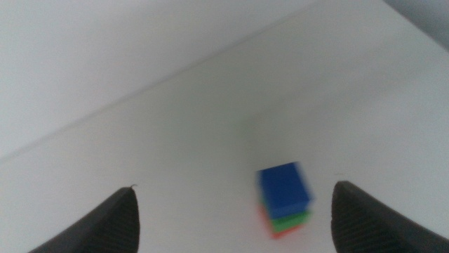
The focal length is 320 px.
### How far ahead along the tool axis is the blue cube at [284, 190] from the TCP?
Estimated 22.5 cm.

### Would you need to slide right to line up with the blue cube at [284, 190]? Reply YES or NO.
YES

